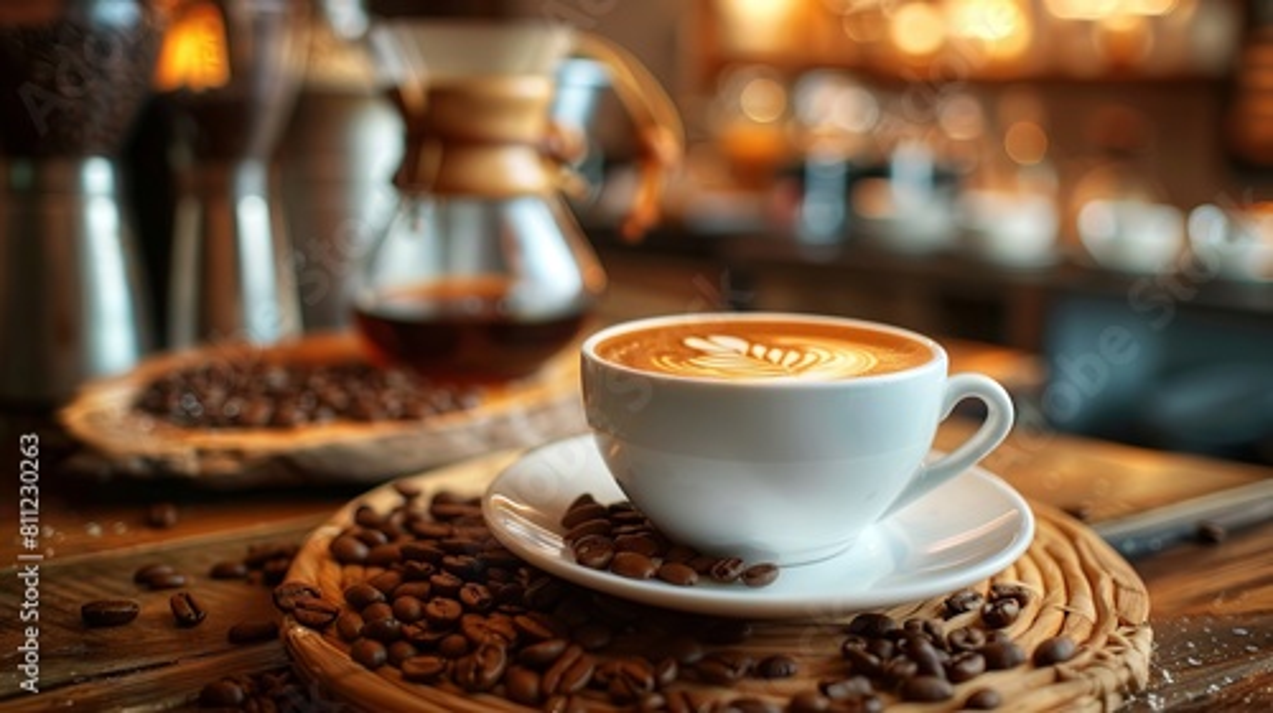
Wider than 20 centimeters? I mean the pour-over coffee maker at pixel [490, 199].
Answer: no
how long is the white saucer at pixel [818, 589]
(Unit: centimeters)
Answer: 17 centimeters
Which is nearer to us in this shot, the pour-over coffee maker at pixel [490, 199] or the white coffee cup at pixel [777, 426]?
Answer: the white coffee cup
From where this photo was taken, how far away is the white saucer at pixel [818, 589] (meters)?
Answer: 0.64 meters
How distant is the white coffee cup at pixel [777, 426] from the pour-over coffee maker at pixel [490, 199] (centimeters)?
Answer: 36 centimeters
